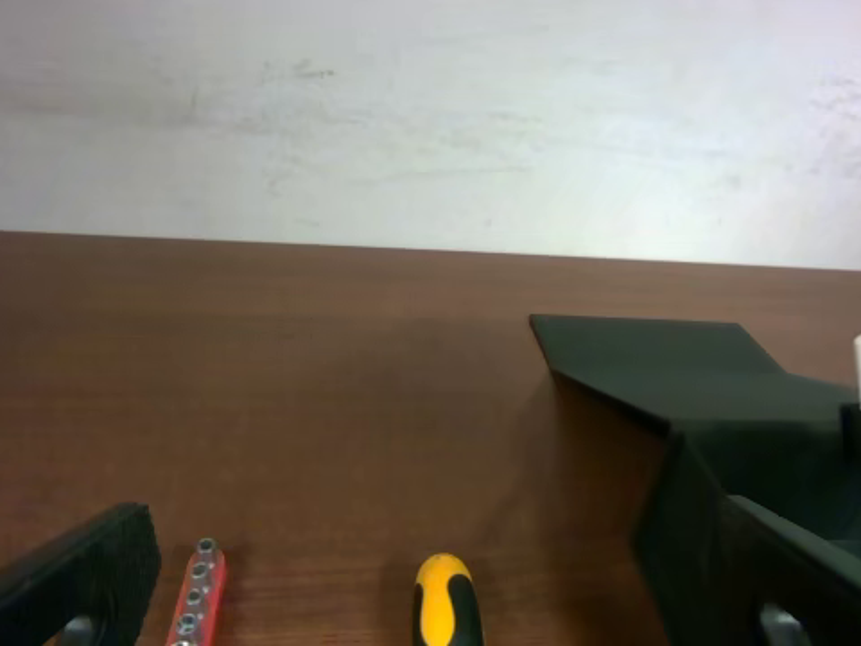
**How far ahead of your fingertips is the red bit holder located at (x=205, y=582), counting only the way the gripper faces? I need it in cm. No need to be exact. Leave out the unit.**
11

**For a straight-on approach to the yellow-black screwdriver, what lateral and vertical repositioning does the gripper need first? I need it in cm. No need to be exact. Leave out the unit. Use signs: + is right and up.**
[0, -14]

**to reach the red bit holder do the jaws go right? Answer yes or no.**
No.

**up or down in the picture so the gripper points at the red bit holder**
down

